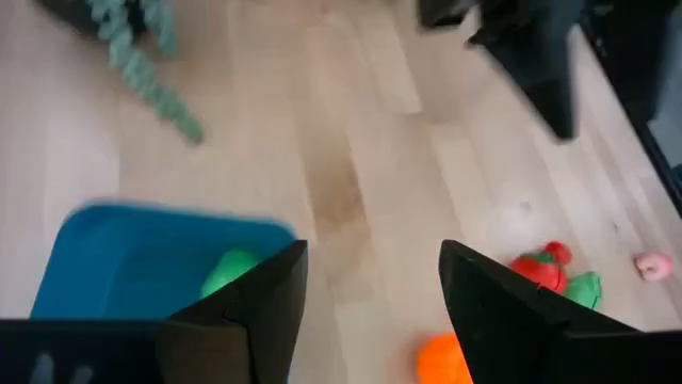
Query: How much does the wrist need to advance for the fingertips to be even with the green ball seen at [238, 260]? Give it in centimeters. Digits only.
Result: 9.9
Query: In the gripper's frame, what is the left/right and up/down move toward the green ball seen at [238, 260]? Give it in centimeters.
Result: 7.9 to the left, then 6.1 down
